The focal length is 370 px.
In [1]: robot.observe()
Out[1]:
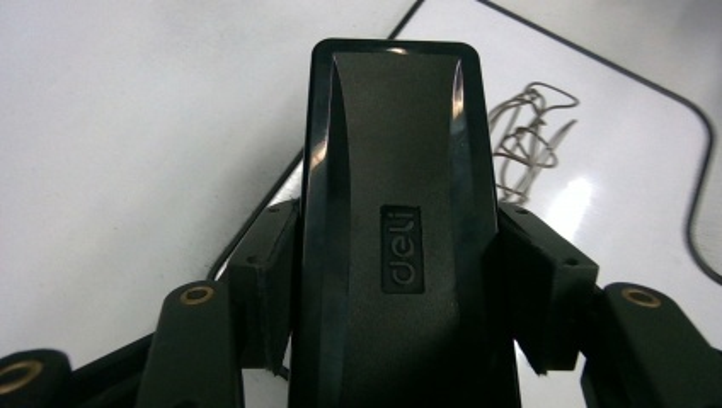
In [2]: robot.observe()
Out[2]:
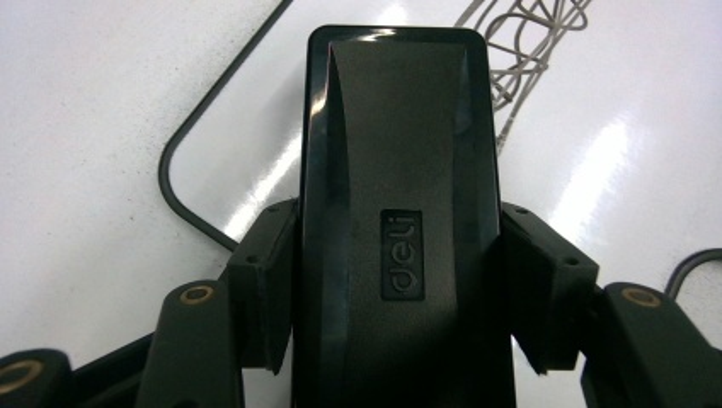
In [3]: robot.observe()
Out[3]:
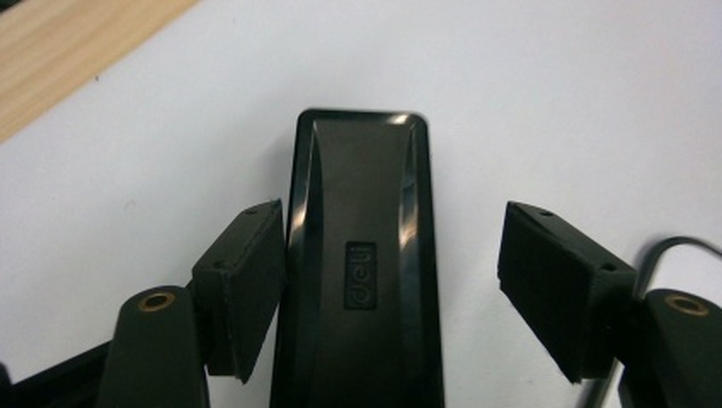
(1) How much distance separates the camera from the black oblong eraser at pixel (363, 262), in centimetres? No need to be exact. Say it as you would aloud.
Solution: Ten centimetres.
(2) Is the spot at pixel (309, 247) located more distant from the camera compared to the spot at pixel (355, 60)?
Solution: No.
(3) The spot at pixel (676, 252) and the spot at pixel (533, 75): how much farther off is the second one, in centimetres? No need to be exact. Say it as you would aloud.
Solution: Four centimetres.
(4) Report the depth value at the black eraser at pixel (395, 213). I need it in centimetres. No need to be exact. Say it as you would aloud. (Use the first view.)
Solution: Eight centimetres.
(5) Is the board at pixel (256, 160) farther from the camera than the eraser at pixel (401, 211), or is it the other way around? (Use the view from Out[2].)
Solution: The board.
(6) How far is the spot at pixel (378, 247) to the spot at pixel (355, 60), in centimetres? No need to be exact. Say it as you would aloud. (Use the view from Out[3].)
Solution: Twelve centimetres.
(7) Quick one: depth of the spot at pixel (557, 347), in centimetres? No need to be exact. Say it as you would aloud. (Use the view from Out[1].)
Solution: Seven centimetres.
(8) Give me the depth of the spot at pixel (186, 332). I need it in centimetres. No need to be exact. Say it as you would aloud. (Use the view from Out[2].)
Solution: Five centimetres.
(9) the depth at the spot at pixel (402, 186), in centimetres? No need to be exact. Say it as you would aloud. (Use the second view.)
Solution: Eight centimetres.
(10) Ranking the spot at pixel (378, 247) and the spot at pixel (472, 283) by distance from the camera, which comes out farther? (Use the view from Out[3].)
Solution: The spot at pixel (472, 283).
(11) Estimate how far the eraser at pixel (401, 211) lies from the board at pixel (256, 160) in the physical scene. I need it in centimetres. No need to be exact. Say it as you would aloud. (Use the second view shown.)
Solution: Six centimetres.
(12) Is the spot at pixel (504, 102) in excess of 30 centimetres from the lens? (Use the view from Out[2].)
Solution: No.
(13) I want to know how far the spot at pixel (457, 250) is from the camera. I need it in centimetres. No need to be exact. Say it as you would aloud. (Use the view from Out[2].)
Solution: Eight centimetres.
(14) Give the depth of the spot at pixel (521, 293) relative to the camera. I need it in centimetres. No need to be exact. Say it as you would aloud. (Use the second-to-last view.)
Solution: Seven centimetres.
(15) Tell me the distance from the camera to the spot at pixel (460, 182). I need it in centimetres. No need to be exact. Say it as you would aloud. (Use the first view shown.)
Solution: Eight centimetres.
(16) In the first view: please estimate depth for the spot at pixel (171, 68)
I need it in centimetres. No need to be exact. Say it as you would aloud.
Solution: Eighteen centimetres.
